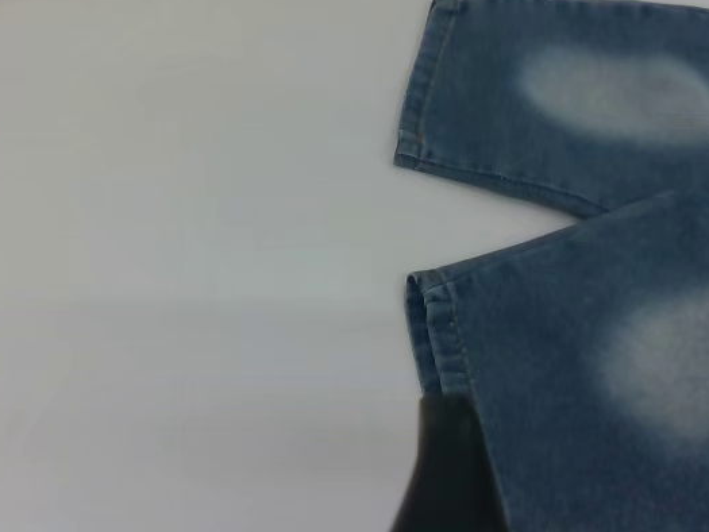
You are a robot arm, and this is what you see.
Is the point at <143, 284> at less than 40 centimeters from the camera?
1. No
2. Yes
1. No

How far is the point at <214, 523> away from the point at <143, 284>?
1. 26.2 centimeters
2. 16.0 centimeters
2. 16.0 centimeters

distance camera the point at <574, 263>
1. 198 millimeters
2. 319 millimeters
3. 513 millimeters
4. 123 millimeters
3. 513 millimeters

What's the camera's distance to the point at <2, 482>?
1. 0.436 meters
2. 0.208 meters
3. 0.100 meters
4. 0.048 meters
1. 0.436 meters

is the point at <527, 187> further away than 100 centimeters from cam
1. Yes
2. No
2. No

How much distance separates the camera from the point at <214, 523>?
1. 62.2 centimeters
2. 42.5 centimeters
2. 42.5 centimeters

